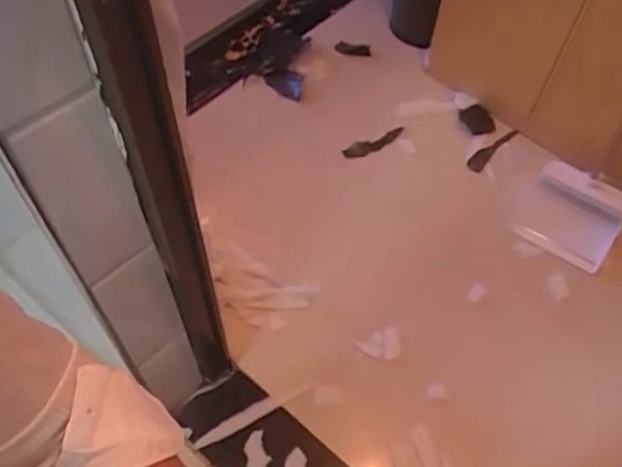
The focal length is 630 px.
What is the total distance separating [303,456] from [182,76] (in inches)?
32.94

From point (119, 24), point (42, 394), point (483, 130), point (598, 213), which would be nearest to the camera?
point (42, 394)

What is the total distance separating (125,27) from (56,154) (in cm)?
15.7

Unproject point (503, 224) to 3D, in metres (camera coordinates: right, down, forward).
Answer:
(0.518, -0.024, 1.655)

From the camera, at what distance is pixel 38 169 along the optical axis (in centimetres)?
67.5

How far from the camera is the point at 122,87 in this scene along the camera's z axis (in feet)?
2.193

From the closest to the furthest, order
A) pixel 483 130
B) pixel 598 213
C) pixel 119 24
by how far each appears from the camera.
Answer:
pixel 119 24
pixel 598 213
pixel 483 130

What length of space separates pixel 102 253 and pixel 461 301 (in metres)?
1.219

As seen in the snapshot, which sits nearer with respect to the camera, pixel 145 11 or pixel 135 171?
pixel 145 11

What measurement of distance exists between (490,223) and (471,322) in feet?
1.023

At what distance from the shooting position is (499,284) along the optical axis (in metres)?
1.679

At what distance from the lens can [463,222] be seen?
176.6 cm

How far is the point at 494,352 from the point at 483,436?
23.2 cm

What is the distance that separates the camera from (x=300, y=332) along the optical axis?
1447 mm

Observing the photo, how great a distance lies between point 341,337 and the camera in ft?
4.730

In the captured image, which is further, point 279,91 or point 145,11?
point 279,91

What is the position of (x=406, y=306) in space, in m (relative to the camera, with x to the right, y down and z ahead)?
(0.311, 0.236, 2.011)

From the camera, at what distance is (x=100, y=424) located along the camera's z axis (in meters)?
0.350

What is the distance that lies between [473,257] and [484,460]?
54.1 centimetres

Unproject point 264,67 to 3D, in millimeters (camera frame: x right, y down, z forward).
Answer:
(-137, -498, 1894)

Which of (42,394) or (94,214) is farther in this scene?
(94,214)

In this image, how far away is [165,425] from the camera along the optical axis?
389 mm

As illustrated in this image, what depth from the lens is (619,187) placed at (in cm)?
152.7
